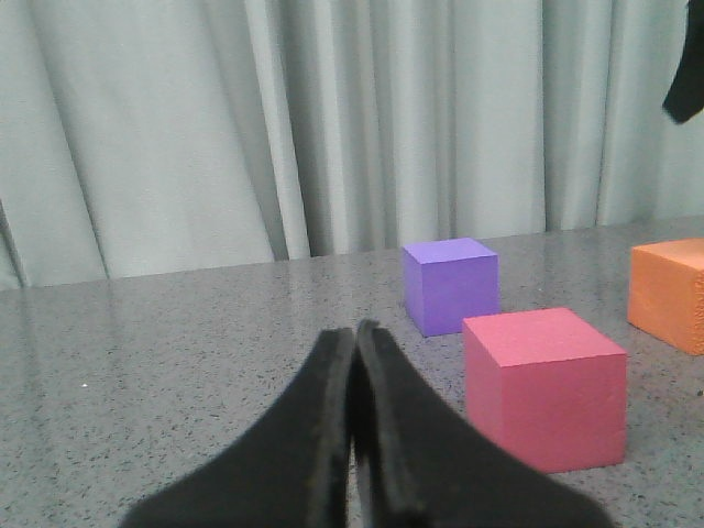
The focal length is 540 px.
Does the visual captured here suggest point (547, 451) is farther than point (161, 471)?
No

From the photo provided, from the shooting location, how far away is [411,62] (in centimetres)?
63.3

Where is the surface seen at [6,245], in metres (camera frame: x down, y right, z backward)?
(0.007, -0.404, -0.634)

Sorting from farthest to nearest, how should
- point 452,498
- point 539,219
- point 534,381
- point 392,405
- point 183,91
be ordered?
1. point 539,219
2. point 183,91
3. point 534,381
4. point 392,405
5. point 452,498

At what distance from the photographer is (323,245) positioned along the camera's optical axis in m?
0.705

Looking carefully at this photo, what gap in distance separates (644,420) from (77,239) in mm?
596

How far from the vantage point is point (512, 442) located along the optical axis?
0.254 meters

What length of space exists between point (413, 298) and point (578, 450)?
203mm

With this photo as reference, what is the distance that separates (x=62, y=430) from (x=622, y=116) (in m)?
0.672

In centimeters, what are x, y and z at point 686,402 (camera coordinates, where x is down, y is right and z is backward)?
(9.2, 18.9, -30.8)

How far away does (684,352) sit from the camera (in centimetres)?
36.5

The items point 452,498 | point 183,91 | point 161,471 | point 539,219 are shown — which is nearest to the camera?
point 452,498

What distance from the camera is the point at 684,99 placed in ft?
1.146

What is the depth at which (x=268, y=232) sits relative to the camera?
682 millimetres

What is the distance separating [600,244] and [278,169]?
1.271 ft

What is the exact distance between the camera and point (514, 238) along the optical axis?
69.5 centimetres

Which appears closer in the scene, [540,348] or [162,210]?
[540,348]

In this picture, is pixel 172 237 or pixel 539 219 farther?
pixel 539 219

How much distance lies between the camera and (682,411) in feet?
0.979

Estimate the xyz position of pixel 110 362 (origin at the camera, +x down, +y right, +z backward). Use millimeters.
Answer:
(96, -189, -424)

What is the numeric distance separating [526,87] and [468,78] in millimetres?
70

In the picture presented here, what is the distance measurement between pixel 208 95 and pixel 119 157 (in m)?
0.127

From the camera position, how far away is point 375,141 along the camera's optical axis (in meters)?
0.691
